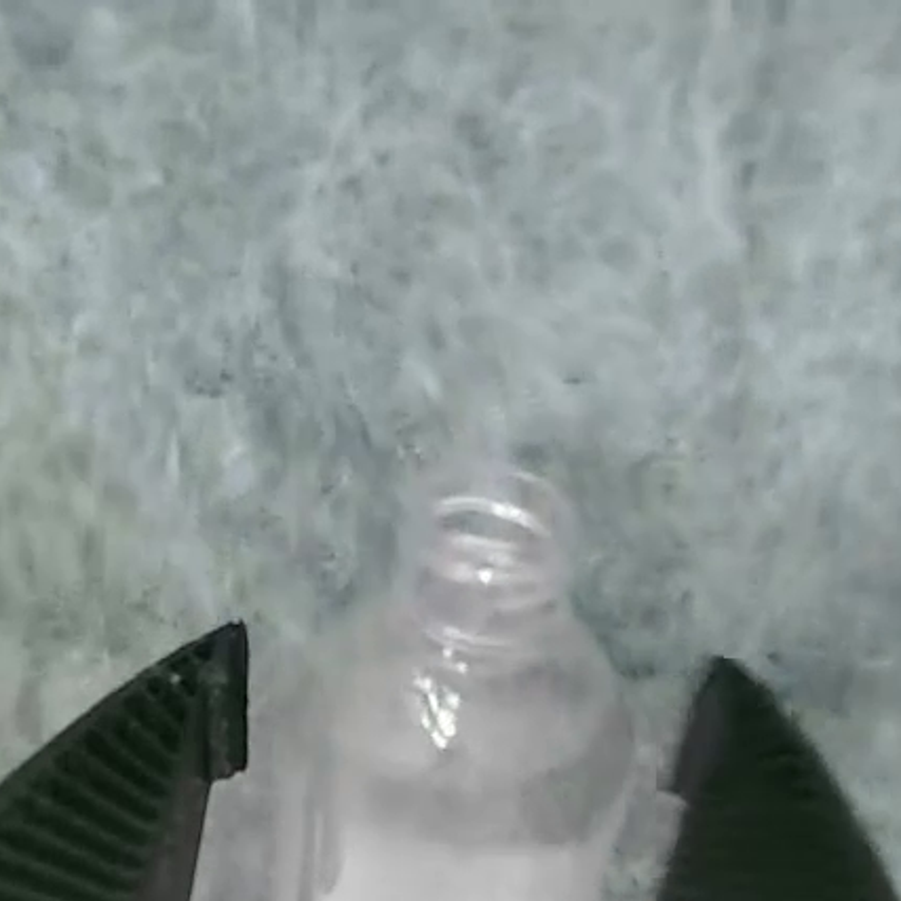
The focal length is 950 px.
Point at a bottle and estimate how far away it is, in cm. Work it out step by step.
Position in the image: (456, 779)
Edges: (297, 732), (631, 758)
Apparent size = √((631 - 297)² + (758 - 732)²) = 335 px
Actual size ≈ 4.8 cm
Depth = focal length × actual size / apparent size = 950 × 4.8 / 335 = 13.6 cm
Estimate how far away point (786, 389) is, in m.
0.114
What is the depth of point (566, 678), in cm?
13.2
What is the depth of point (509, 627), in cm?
13.2
